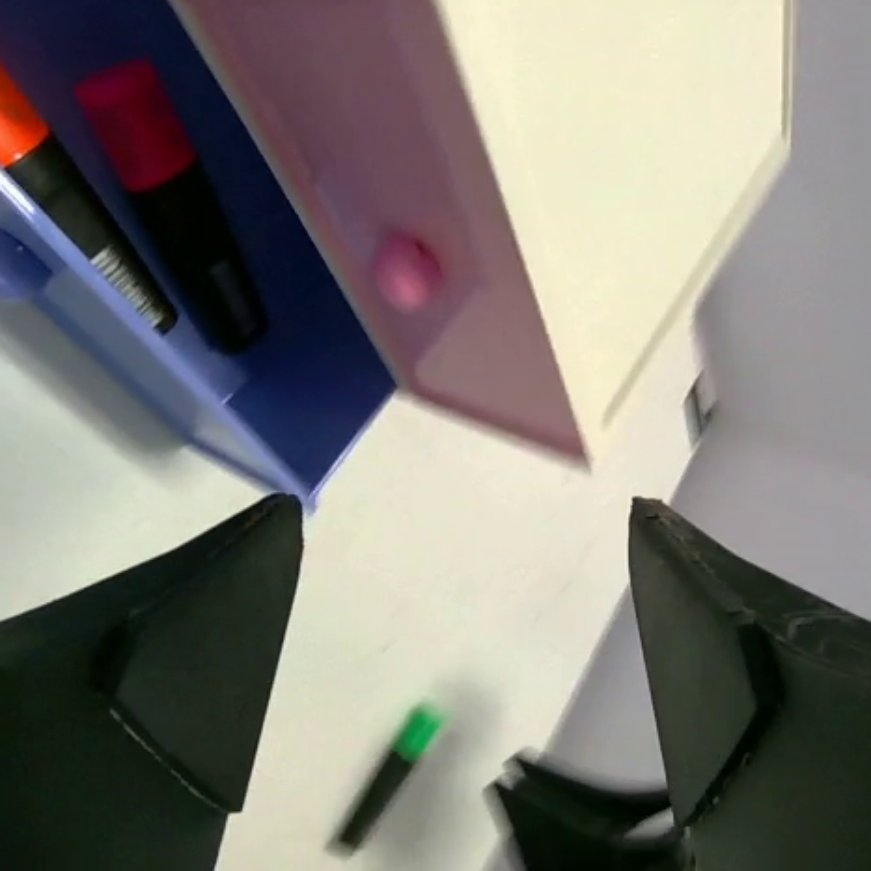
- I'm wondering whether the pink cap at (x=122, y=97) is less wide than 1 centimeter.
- no
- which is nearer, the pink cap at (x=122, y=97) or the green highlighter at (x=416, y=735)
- the pink cap
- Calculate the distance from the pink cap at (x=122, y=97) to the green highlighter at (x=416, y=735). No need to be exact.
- about 43 centimeters
